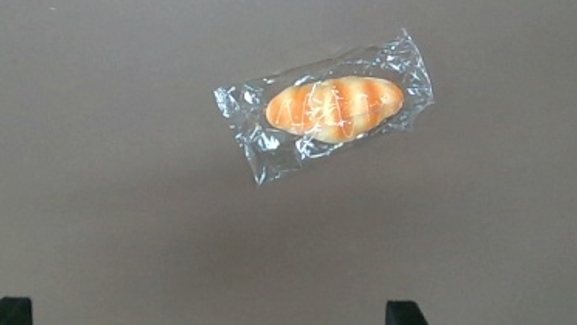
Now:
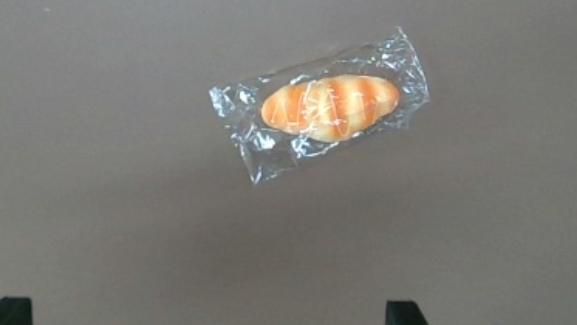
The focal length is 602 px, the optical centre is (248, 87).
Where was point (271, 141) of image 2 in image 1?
[275, 142]
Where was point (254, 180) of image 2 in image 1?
[258, 180]
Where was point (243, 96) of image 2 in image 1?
[248, 97]
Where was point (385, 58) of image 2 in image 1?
[390, 59]
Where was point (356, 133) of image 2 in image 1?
[360, 135]
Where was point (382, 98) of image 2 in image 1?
[387, 99]
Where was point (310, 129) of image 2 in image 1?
[314, 130]
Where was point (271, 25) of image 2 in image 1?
[276, 26]
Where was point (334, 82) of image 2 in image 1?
[339, 83]
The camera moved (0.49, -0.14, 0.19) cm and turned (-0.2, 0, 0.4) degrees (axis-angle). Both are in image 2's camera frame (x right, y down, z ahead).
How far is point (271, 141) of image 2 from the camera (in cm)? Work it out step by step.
In image 1: (275, 142)
Lens distortion: small
Without the rotation = (275, 142) rotated by (0.2, 0, -0.4) degrees = (275, 140)
Parallax in x = 275 - 271 = 4 px, too small to triangulate
Depth by eye ≈ 59.9 cm
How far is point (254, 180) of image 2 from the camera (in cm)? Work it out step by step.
In image 1: (258, 180)
Lens distortion: small
Without the rotation = (258, 180) rotated by (0.2, 0, -0.4) degrees = (259, 178)
Parallax in x = 259 - 254 = 5 px, too small to triangulate
Depth by eye ≈ 60.7 cm
